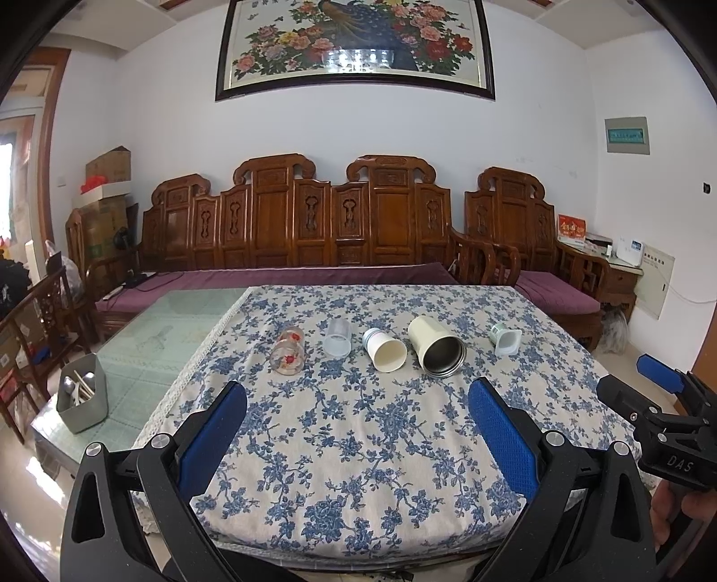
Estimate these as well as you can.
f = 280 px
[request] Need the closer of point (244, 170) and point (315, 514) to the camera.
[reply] Point (315, 514)
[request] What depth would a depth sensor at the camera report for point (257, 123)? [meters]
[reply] 1.37 meters
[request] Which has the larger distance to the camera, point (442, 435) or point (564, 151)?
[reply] Point (564, 151)
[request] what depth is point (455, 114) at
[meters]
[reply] 1.34 meters
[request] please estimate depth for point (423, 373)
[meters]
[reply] 0.52 meters
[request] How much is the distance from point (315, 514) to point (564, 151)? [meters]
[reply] 2.33 meters
